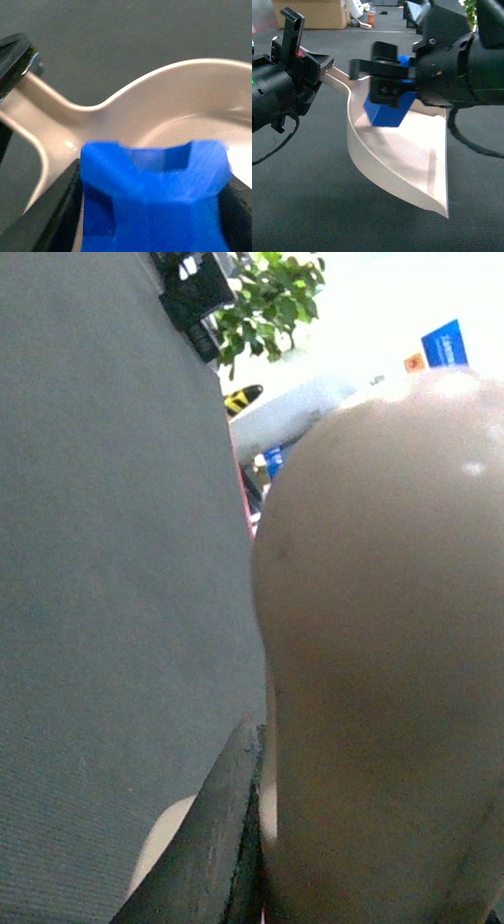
(1) Measured only along the gripper's pointing direction, how far away from the fingertips is the tray bowl at pixel (x=212, y=102), in mm? A rough figure will do.
Solution: 73 millimeters
(2) For the next grasp on the tray bowl at pixel (x=212, y=102), shift left or shift right?
Solution: Right
